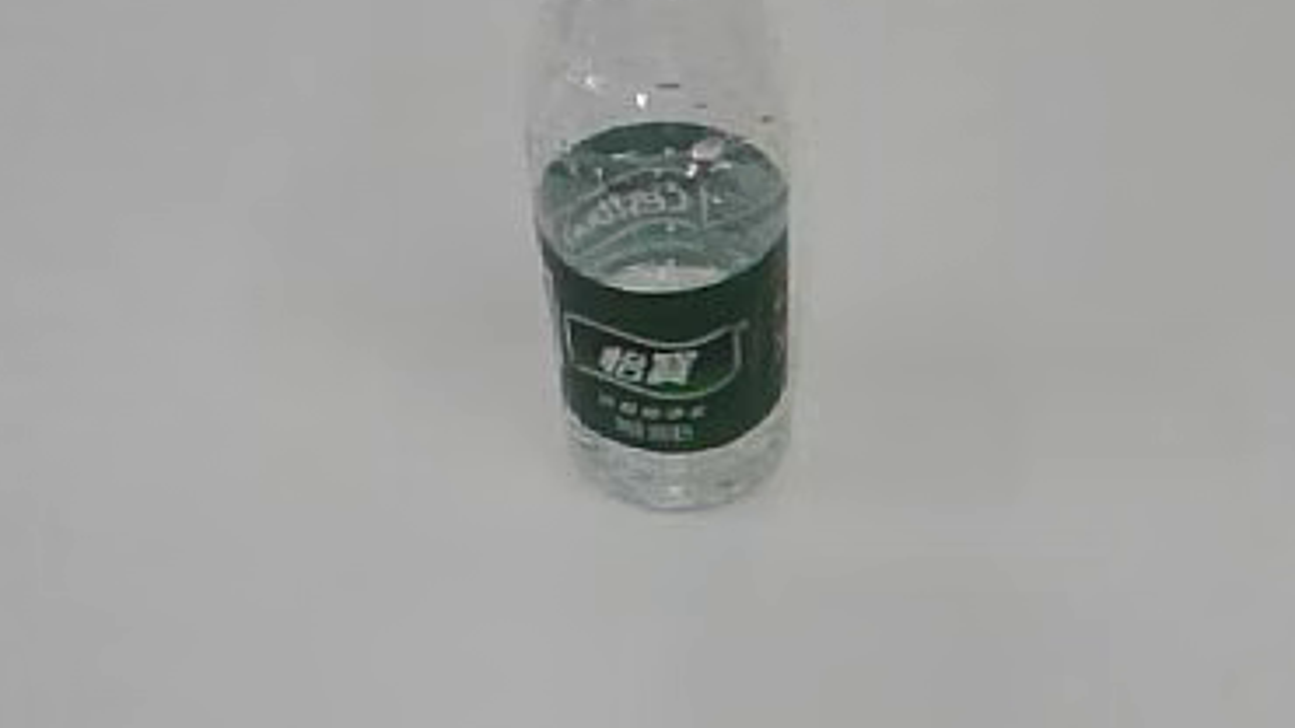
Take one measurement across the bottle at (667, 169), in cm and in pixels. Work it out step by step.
Physical size ≈ 5.7 cm
Edges: (533, 171), (785, 168)
Size in pixels = √((785 - 533)² + (171 - 168)²) = 252 px
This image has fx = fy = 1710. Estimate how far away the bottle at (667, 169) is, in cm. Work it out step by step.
Distance from the camera = focal length · physical size / size in pixels = 1710 · 5.7 / 252 = 38.7 cm
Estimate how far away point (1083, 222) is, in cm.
52.9
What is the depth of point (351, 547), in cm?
43.8
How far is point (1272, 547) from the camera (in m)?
0.453
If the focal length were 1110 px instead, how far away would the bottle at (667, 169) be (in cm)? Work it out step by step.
Distance from the camera = focal length · physical size / size in pixels = 1110 · 5.7 / 252 = 25.1 cm
